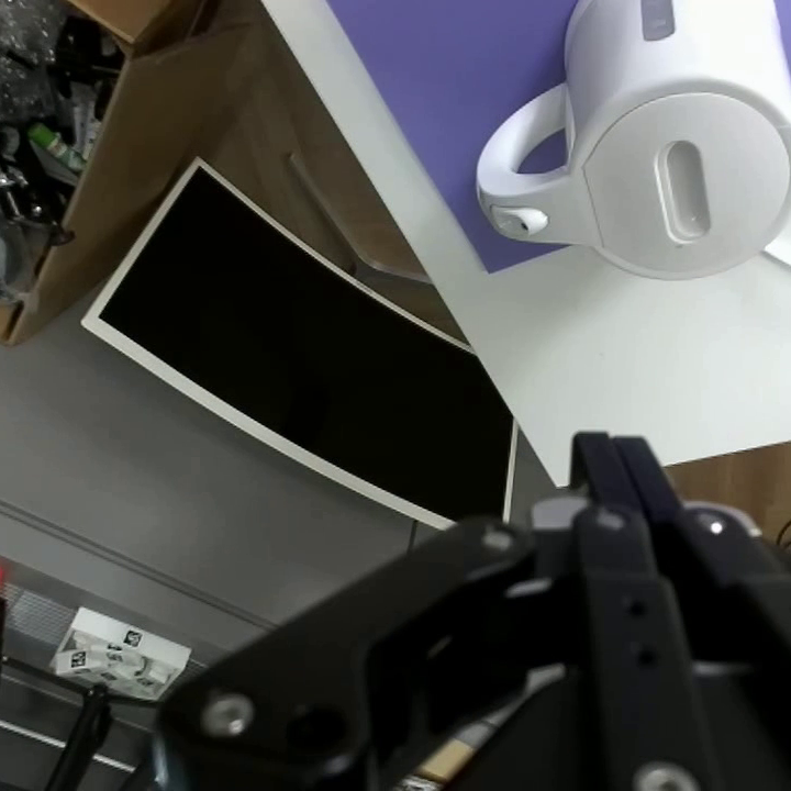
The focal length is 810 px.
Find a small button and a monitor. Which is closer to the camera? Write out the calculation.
Small button: pixel (522, 223), depth ≈ 44.3 cm
Monitor: pixel (300, 342), depth ≈ 130.5 cm
Compare the depths: 44.3 < 130.5
Closer to the camera: small button
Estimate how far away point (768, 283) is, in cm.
66.3
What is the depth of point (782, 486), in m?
1.906
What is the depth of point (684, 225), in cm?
42.9
